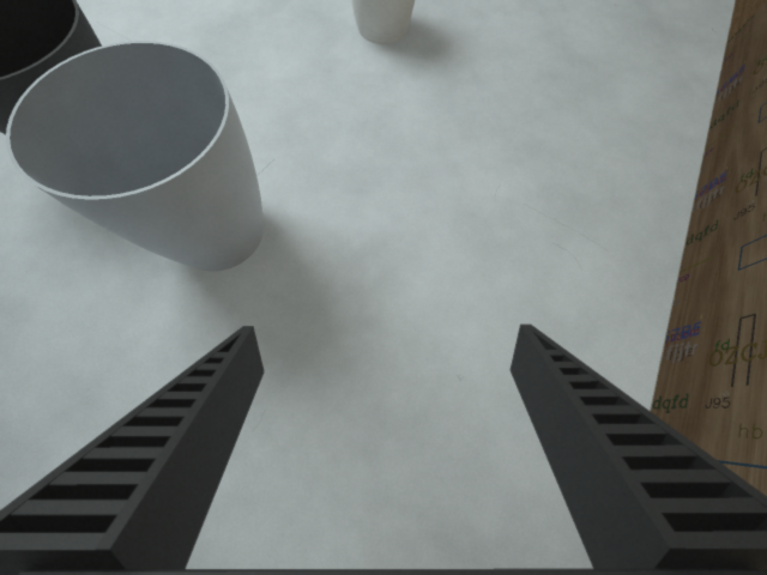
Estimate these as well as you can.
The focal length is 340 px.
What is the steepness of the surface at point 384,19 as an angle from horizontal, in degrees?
82

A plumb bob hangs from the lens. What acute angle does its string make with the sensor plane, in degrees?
69

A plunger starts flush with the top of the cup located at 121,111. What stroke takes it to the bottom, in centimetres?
8

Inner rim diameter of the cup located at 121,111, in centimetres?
7

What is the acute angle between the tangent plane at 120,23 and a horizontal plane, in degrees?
0

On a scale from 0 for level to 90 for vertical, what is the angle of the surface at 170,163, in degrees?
80

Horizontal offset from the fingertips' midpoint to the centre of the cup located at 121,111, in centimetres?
13

